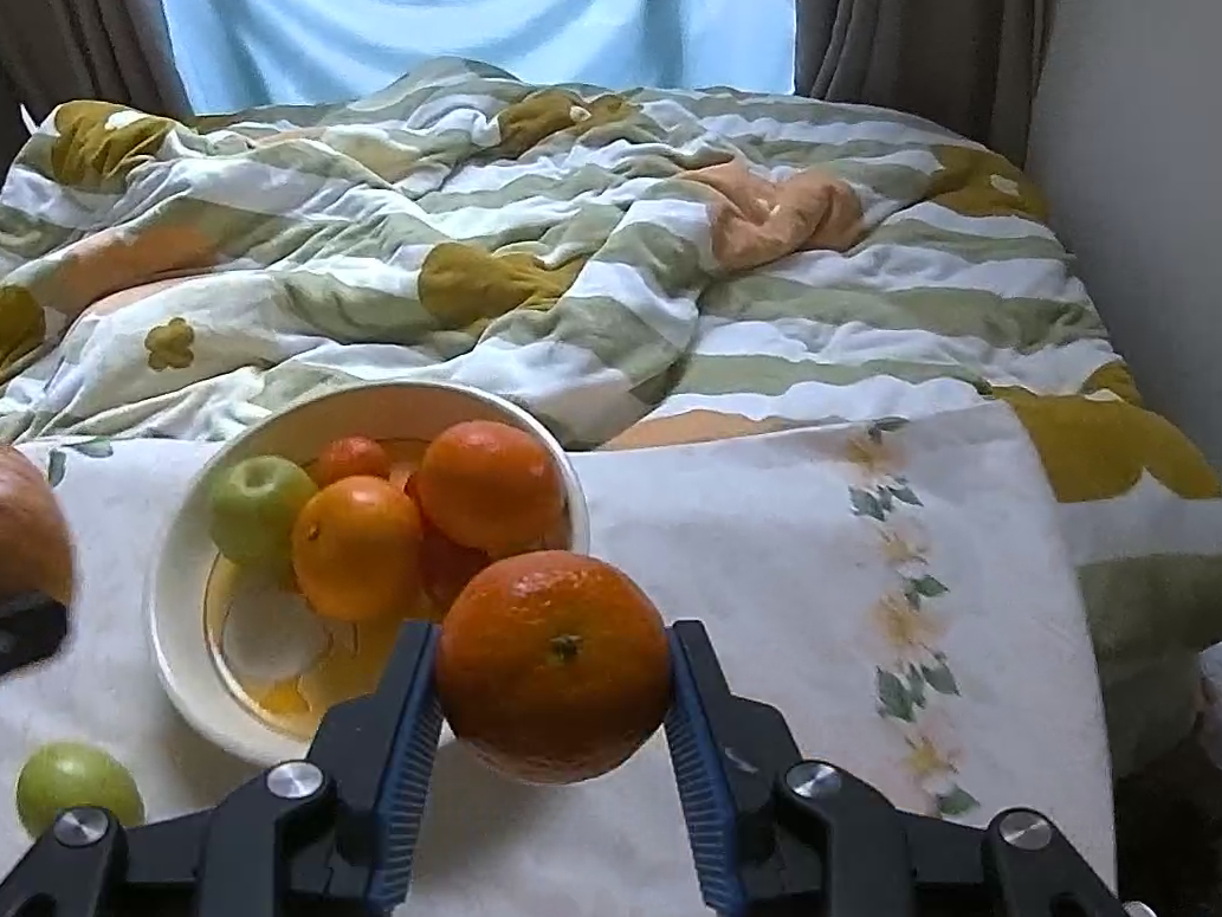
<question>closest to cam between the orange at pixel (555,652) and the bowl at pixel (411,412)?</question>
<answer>Between the bowl at pixel (411,412) and the orange at pixel (555,652), the nearer to the camera turns out to be the orange.</answer>
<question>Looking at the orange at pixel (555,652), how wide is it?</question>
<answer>A gripper closing on the orange at pixel (555,652) needs an opening of about 3.4 cm.</answer>
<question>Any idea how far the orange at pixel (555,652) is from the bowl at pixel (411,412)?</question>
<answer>The estimated distance from the bowl at pixel (411,412) to the orange at pixel (555,652) is 27.4 cm.</answer>
